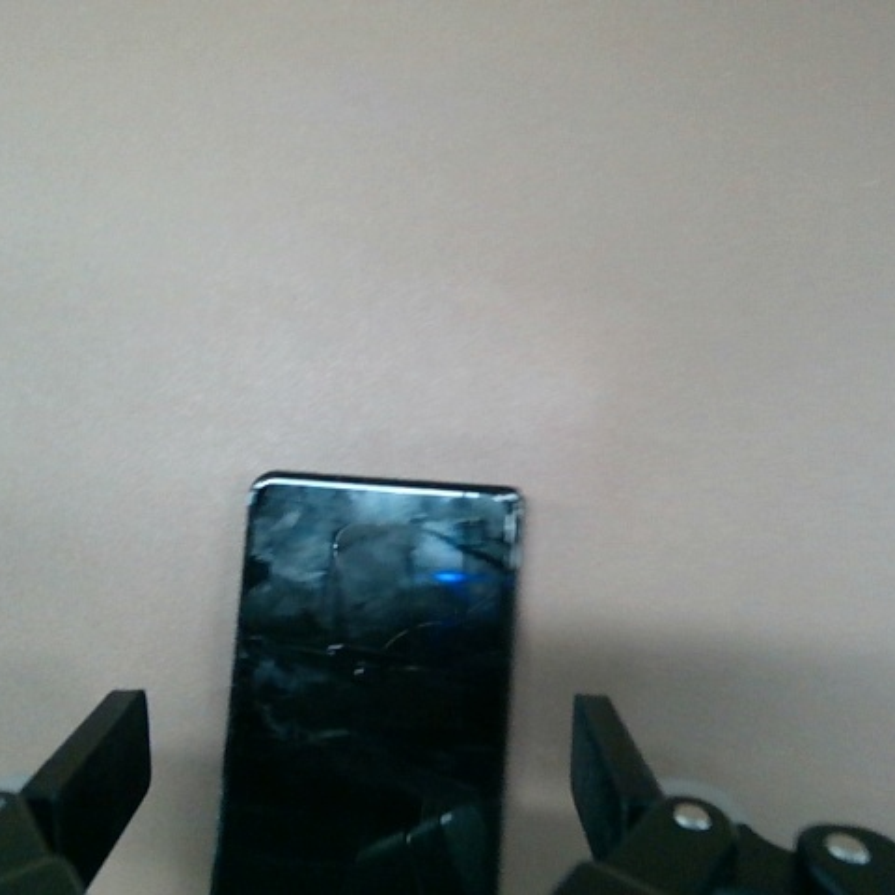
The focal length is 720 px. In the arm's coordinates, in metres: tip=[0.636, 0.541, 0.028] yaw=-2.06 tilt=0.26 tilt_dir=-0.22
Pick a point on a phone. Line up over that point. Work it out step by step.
Phone: pixel (375, 623)
Where the gripper would land: (380, 690)
Offset right in the image ~ -0.001 m
Offset up in the image ~ 0.017 m
Image right, in the arm's axes = (cos(yaw), sin(yaw)) = (cos(-2.06), sin(-2.06)) = (-0.470, -0.883)
Image up, in the arm's axes = (-sin(yaw), cos(yaw)) = (0.883, -0.470)
Move = offset right * image right + offset up * image up = -0.001 * (-0.470, -0.883) + 0.017 * (0.883, -0.470) = (0.015, -0.007) m
Goal = tip + move = (0.636, 0.541) + (0.015, -0.007) = (0.651, 0.534) m
Distance to move = sqrt(0.015**2 + (-0.007)**2) = 0.017 m
Already lined up (within 0.02 m)? 0.017 < 0.02, so yes
